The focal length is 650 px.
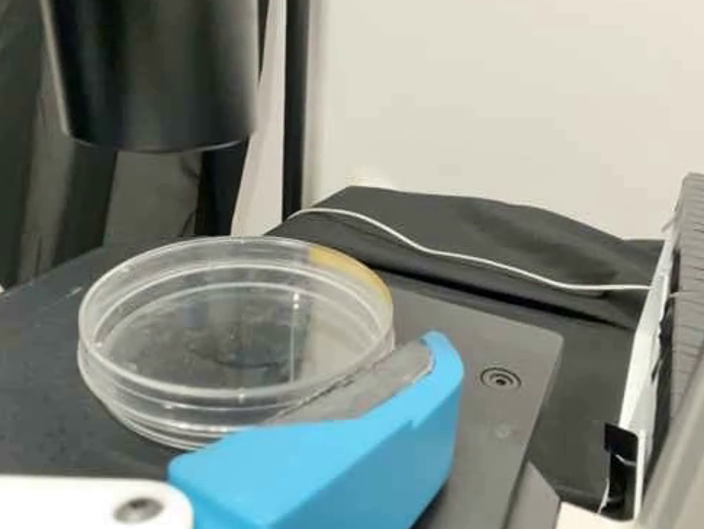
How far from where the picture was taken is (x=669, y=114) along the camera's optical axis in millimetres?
729

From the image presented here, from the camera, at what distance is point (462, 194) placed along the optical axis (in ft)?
2.86

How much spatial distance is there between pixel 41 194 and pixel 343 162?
395mm

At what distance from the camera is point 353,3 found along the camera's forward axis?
83.2 centimetres

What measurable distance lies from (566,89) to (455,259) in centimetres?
23.3

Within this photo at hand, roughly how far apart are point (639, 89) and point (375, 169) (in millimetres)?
340

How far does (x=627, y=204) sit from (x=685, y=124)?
109 millimetres

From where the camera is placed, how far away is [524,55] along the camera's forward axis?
77.2 centimetres

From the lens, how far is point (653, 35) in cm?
70.4

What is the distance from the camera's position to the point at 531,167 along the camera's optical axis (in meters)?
0.82

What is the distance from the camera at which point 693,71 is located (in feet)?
2.30

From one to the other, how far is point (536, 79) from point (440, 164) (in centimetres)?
15.9

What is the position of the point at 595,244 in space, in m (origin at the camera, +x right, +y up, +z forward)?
(0.283, 0.023, 0.767)

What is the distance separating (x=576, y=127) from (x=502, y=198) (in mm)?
125

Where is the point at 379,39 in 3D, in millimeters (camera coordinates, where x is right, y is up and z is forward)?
(35, 284, 838)

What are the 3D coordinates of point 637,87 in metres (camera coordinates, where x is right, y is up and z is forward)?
(0.315, 0.194, 0.732)

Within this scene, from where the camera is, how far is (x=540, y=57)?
2.510 ft

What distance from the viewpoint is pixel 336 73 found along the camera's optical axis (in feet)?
2.88
